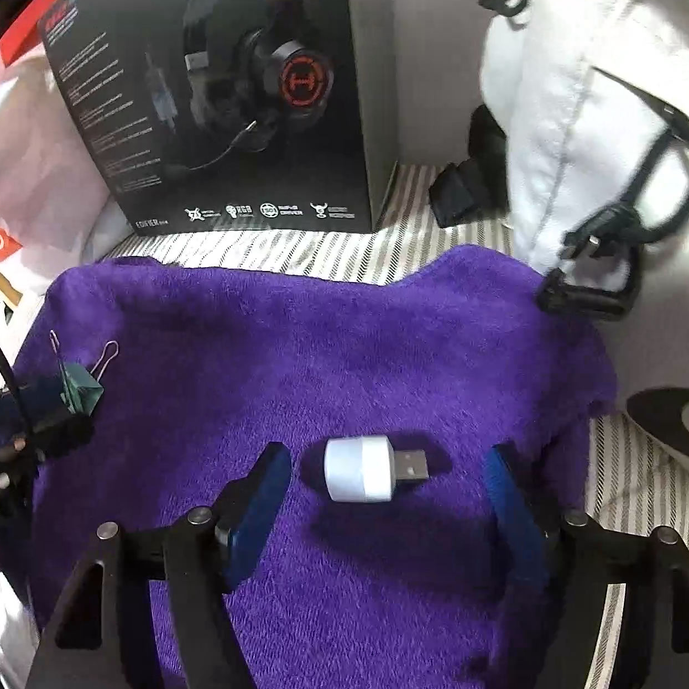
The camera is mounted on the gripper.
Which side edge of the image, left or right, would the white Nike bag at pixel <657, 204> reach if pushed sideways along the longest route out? left
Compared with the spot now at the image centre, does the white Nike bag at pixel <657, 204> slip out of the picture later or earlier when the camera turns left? earlier
